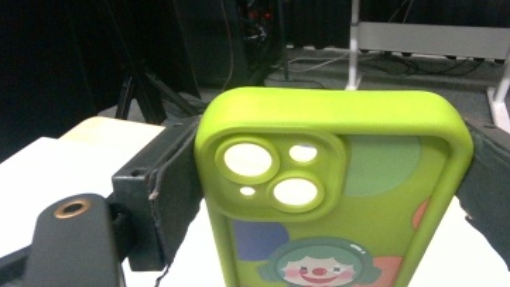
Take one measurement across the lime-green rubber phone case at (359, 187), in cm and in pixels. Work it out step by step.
Real size ≈ 6.9 cm
Edge pixels: (204, 187), (457, 187)
Apparent size = 457 − 204 = 253 px
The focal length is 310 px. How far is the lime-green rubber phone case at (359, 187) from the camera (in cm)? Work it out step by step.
Depth = focal length × real size ÷ apparent size = 310 × 6.9 ÷ 253 = 8.5 cm
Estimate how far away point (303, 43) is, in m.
2.296
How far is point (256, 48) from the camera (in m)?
1.816
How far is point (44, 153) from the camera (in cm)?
50.1
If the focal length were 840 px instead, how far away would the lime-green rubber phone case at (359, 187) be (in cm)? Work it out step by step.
Depth = focal length × real size ÷ apparent size = 840 × 6.9 ÷ 253 = 22.9 cm
